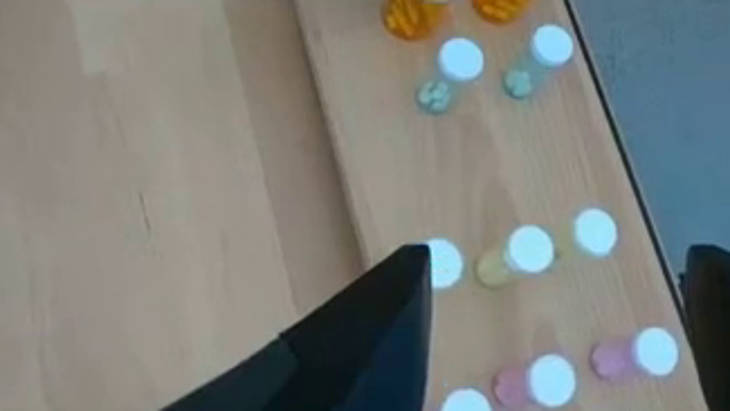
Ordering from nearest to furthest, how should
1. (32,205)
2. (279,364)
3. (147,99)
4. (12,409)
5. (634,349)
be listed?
(279,364), (634,349), (12,409), (32,205), (147,99)

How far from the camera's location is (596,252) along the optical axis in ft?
1.331

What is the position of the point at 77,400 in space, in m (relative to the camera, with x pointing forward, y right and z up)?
(0.434, -0.155, -0.106)

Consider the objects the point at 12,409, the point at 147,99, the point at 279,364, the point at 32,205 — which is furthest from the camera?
the point at 147,99

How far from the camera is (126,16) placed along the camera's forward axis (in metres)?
0.498

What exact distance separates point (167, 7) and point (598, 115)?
0.308m

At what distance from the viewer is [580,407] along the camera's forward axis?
0.442 meters

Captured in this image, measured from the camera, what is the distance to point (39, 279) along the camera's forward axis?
446 mm

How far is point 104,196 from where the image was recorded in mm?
466

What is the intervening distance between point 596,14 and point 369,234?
1.467 m

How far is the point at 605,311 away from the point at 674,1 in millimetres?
1587

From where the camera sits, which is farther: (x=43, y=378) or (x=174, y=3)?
(x=174, y=3)

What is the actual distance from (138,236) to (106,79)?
0.105 m

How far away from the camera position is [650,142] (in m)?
1.649

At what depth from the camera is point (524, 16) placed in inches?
20.20

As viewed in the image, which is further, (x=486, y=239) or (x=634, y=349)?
(x=486, y=239)

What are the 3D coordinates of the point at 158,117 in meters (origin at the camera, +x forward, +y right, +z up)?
(0.485, -0.129, 0.057)

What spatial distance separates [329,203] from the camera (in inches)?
19.39

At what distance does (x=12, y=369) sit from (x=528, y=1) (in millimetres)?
383

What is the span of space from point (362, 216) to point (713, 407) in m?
0.361

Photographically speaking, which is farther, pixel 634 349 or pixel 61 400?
pixel 61 400

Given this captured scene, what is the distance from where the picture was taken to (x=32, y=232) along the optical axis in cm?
45.2

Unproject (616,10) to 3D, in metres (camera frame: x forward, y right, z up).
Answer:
(1.724, 0.633, 0.492)
